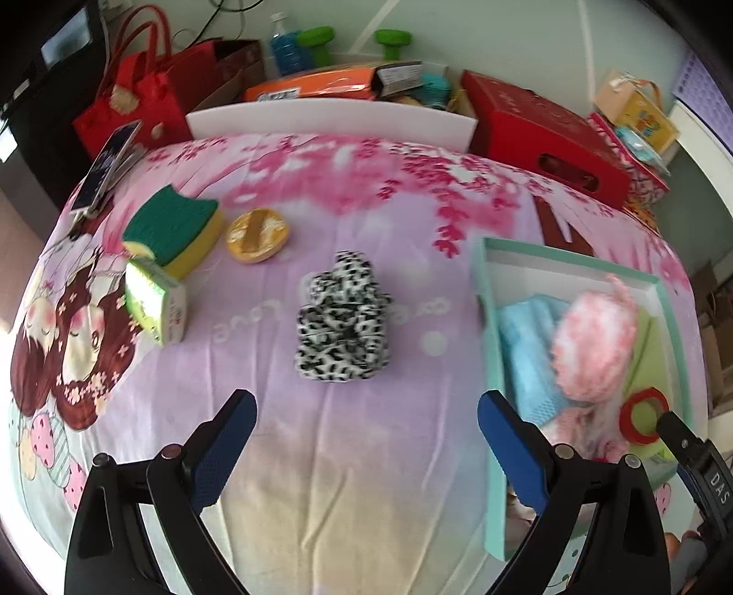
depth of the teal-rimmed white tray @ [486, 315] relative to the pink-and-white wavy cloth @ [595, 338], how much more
5.8cm

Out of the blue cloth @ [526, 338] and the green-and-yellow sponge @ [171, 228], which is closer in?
the blue cloth

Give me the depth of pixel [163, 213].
19.3cm

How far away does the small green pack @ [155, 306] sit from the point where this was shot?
15.0cm

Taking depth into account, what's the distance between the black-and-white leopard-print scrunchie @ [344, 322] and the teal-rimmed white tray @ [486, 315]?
9.7cm

